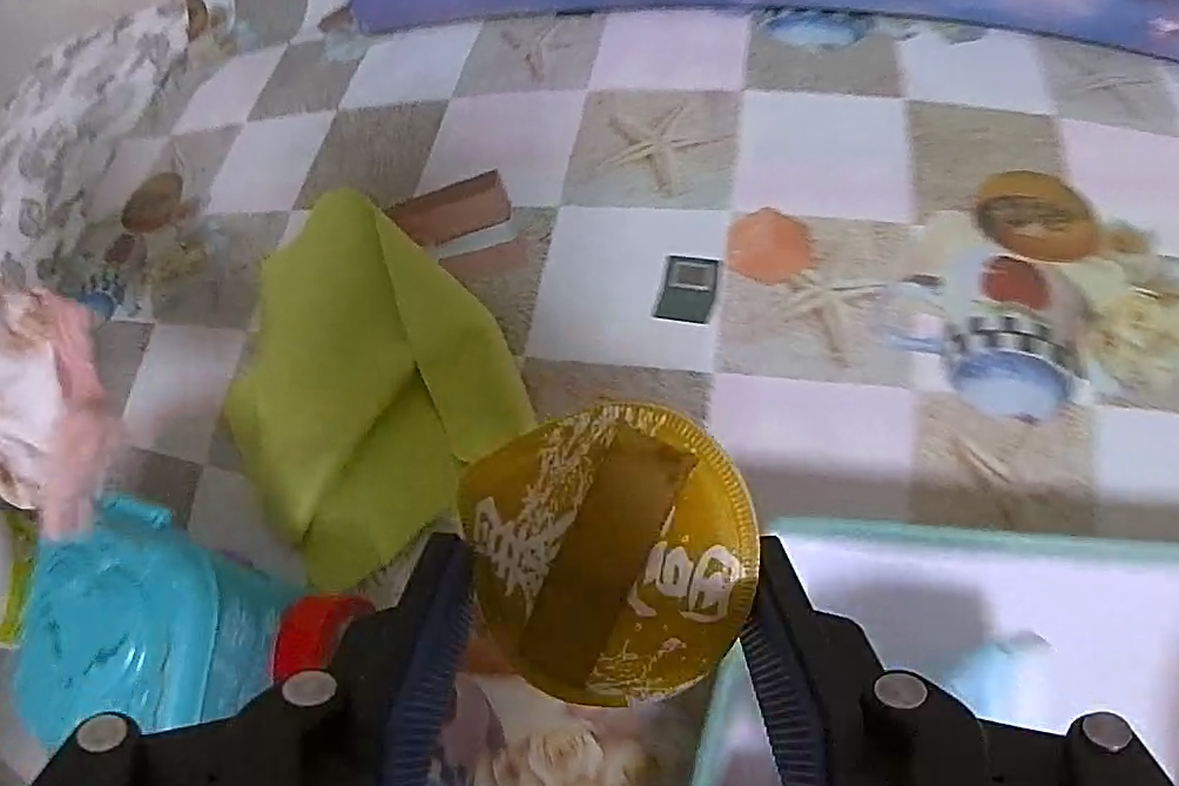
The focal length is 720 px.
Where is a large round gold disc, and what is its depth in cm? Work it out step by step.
Location: (610, 553)
Endpoints: (584, 408), (646, 702)
Apparent size = √((646 − 584)² + (702 − 408)²) = 300 px
True size ≈ 4.8 cm
Distance = focal length × true size ÷ apparent size = 720 × 4.8 ÷ 300 = 11.5 cm
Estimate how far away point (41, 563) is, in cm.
16.4
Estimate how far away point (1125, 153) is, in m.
0.225
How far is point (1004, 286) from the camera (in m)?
0.219
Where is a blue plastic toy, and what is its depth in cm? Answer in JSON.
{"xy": [137, 639], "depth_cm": 14.6}
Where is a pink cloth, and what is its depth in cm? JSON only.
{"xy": [20, 404], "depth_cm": 12.3}
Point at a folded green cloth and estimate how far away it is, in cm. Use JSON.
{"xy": [378, 393], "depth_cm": 24.7}
